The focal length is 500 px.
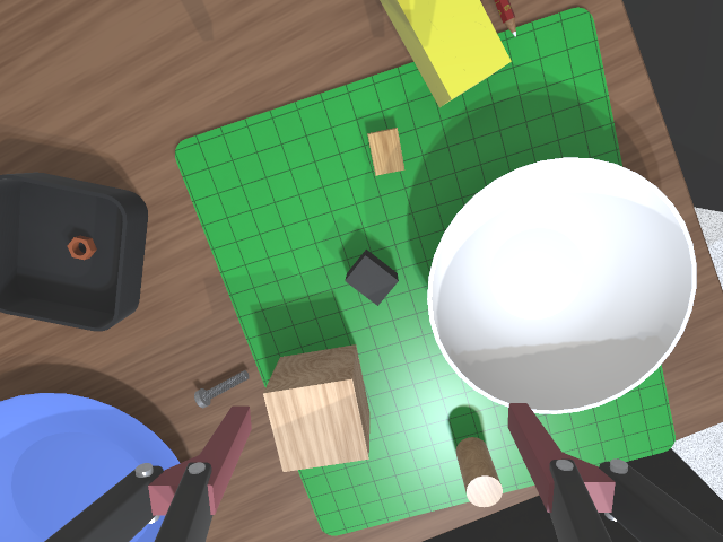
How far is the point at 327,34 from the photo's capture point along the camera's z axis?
0.356 meters

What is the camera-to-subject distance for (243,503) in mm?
449

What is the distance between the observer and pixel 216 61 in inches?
14.28

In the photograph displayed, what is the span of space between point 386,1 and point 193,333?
28.7 centimetres

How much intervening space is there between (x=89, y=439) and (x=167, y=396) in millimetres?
80

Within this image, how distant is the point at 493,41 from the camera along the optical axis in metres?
0.295

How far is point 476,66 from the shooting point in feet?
0.979

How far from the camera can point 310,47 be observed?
0.359 metres

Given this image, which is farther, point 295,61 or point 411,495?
point 411,495

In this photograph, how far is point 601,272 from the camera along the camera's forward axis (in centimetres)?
38.1

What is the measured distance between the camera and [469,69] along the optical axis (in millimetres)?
299

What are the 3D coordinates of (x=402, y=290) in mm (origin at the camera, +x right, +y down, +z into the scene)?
(33, 16, 395)

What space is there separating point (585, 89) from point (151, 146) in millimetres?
321

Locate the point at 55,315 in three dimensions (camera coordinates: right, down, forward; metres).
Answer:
(-0.232, 0.034, 0.384)

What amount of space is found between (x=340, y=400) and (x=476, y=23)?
256mm
